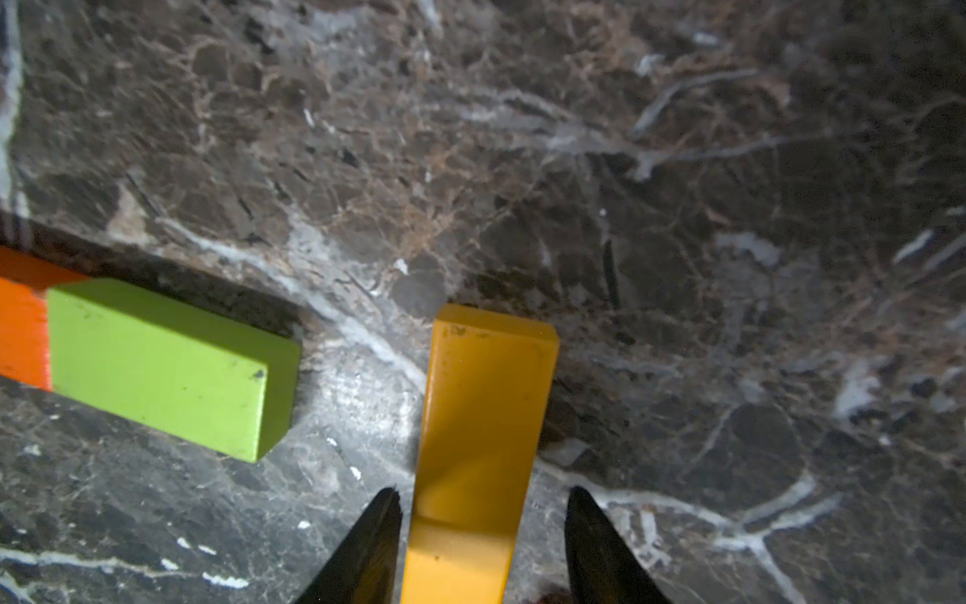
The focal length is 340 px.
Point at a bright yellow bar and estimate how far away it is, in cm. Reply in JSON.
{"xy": [494, 353], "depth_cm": 7.7}
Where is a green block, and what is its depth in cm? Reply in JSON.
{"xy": [152, 359], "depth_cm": 8.7}
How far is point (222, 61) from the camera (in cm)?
8.2
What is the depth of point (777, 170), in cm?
7.6
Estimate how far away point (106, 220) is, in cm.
9.5
